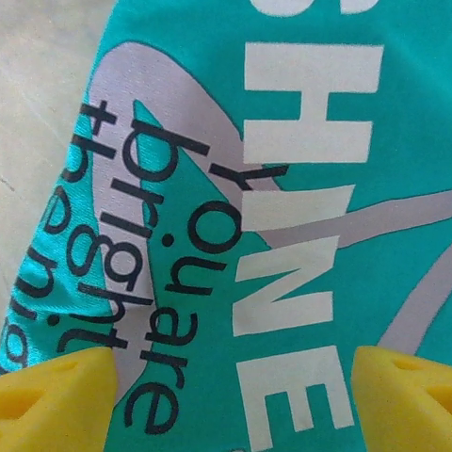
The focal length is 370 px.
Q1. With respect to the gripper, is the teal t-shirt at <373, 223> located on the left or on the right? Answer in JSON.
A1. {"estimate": "right"}

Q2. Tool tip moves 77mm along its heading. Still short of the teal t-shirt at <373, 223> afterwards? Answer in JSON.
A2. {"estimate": false}

